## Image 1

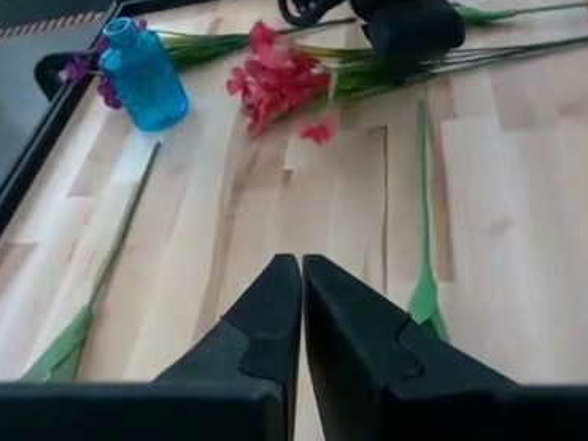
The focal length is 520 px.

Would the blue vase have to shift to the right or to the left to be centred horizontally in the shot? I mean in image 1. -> right
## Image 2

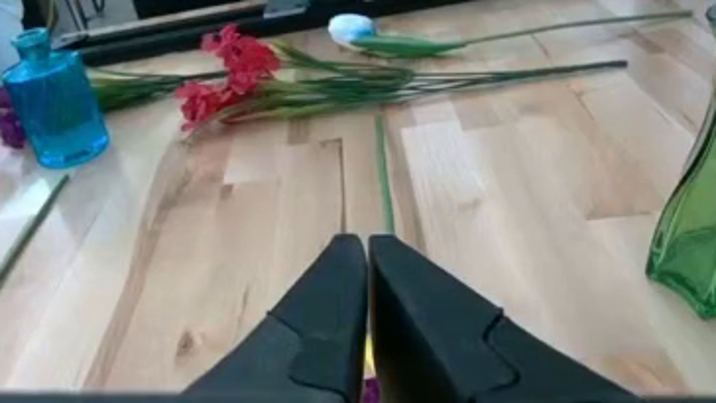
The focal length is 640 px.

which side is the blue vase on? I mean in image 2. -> left
